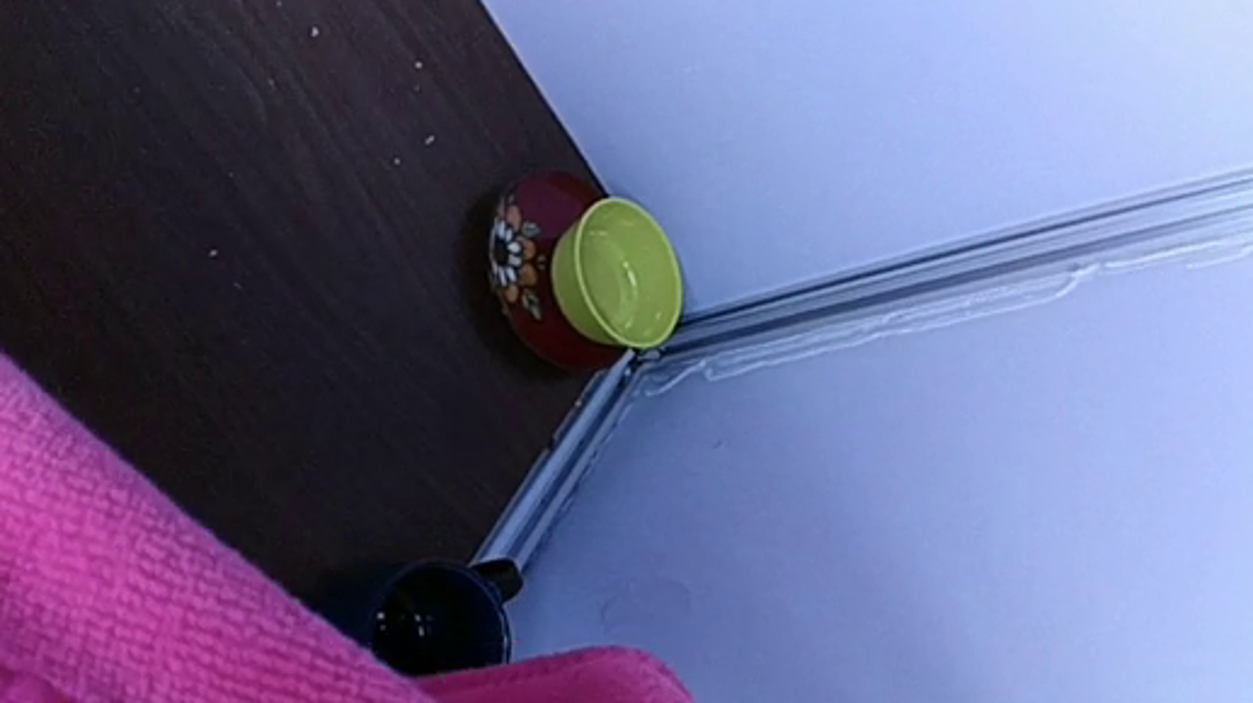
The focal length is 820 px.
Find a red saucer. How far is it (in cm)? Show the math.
Position in the image: (536, 212)
Endpoints: (538, 176), (562, 366)
Size in the image = √((562 - 538)² + (366 - 176)²) = 192 px
True size ≈ 14.3 cm
Depth = focal length × true size / size in the image = 820 × 14.3 / 192 = 61.1 cm
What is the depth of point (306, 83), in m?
0.448
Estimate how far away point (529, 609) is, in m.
0.531
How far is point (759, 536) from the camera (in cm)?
48.0
